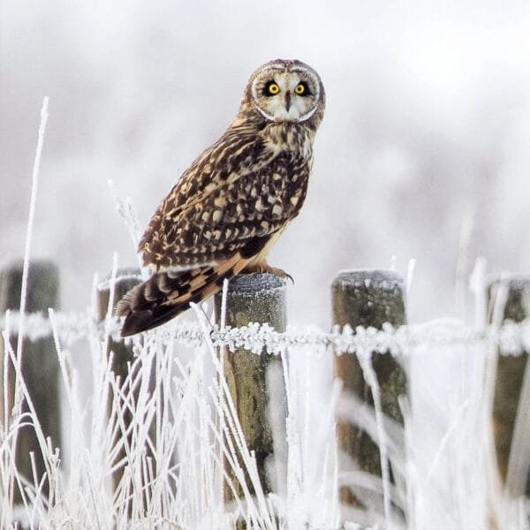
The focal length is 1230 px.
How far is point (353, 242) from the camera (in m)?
1.623
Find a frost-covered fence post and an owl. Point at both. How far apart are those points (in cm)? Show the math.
Frost-covered fence post: pixel (391, 379), depth: about 123.1 cm
Owl: pixel (230, 197), depth: about 146.6 cm
Offset across the image: about 25.7 cm
Depth offset = 146.6 - 123.1 = 23.5 cm
Distance = sqrt(offset across the image^2 + depth offset^2) = sqrt(25.7^2 + 23.5^2) = 34.8 cm
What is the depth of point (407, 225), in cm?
159.1
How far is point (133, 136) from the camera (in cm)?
155.2
